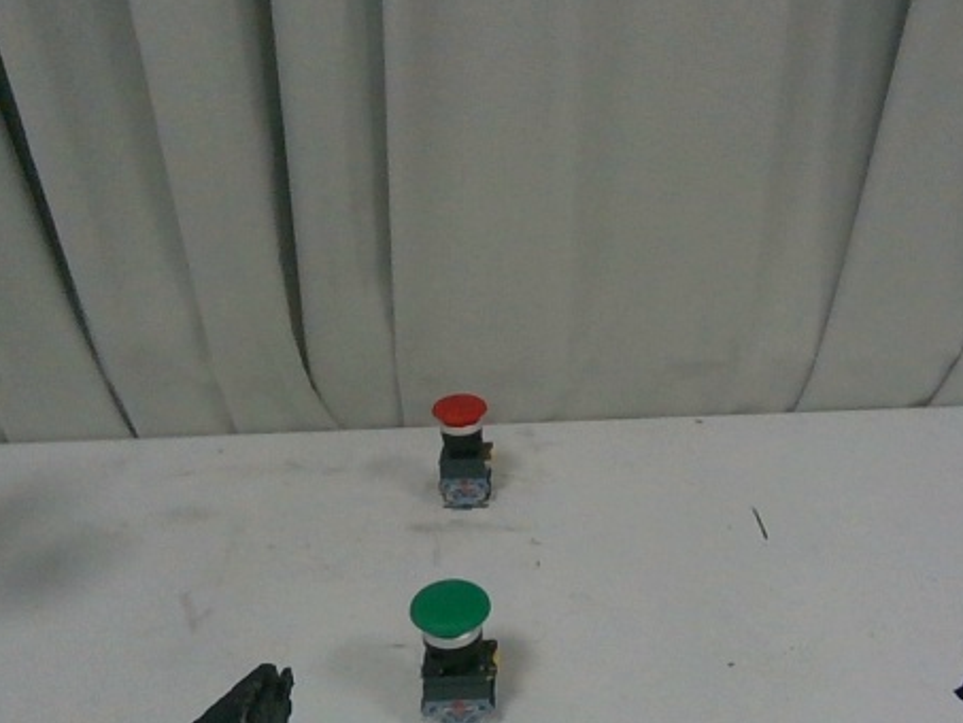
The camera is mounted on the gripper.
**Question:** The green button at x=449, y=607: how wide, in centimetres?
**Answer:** 3.8 centimetres wide.

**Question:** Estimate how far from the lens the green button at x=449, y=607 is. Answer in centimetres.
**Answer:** Around 40.3 centimetres.

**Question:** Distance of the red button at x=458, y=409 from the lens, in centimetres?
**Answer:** 58.8 centimetres.

